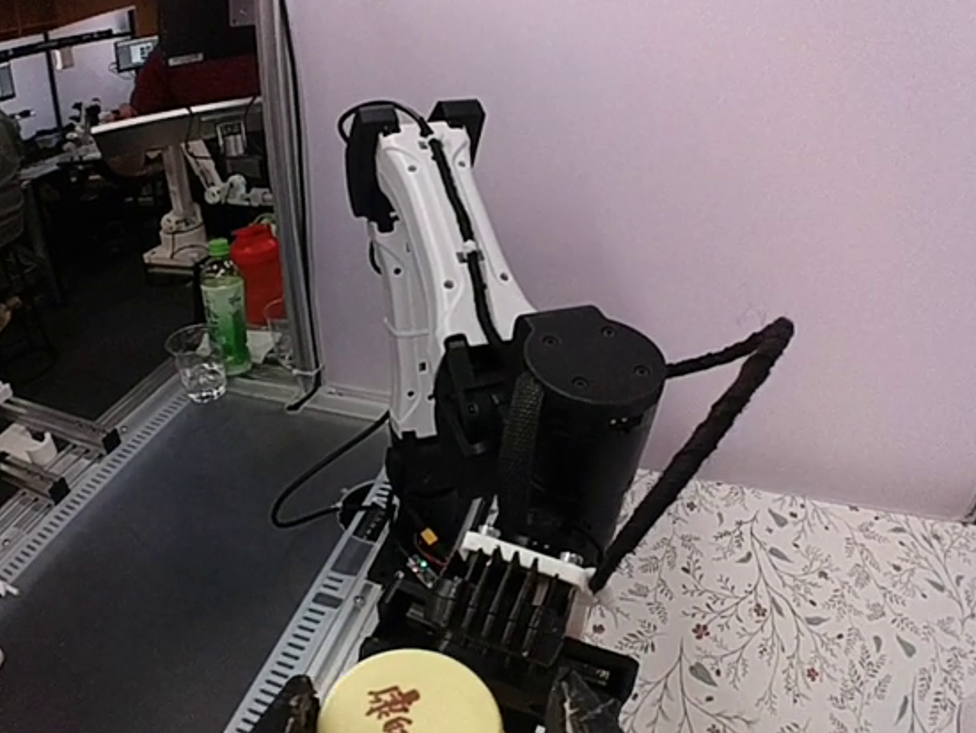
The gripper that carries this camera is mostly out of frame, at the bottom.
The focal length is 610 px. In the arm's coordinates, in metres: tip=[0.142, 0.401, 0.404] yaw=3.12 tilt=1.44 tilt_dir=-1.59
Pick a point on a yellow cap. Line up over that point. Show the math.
Yellow cap: pixel (410, 725)
Going straight down, the gripper lands at: (431, 698)
Offset right in the image ≈ -0.003 m
Offset up in the image ≈ -0.009 m
Image right, in the arm's axes = (cos(yaw), sin(yaw)) = (cos(3.12), sin(3.12)) = (-1.000, 0.022)
Image up, in the arm's axes = (-sin(yaw), cos(yaw)) = (-0.022, -1.000)
Move = offset right * image right + offset up * image up = -0.003 * (-1.000, 0.022) + (-0.009) * (-0.022, -1.000) = (0.003, 0.009) m
New position = tip + move = (0.142, 0.401) + (0.003, 0.009) = (0.145, 0.410) m
Length of the move = sqrt(0.003^2 + 0.009^2) = 0.009 m
Lined up before the move (within 0.02 m)? 0.009 < 0.02, so yes
